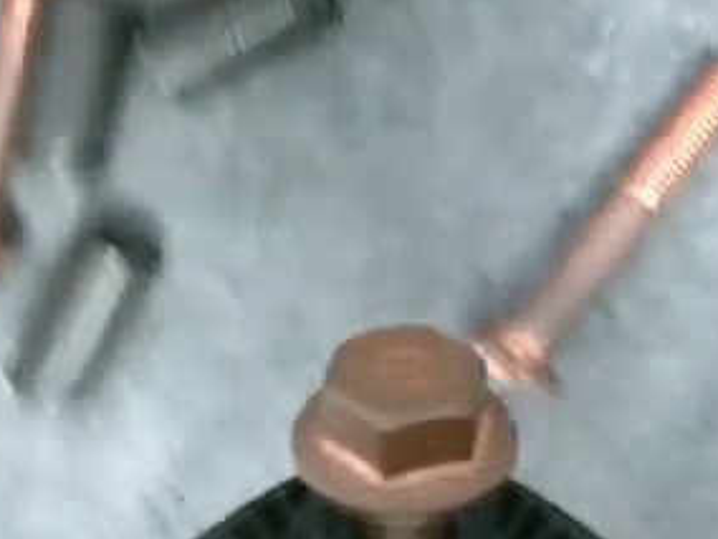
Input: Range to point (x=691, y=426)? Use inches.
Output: 8.6 in
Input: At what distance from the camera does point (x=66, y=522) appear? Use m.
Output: 0.246 m
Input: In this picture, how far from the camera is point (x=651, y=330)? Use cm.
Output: 21.8 cm
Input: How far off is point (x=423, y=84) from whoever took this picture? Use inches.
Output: 8.5 in
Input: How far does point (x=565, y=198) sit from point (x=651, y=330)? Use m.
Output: 0.031 m
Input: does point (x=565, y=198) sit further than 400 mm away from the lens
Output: no
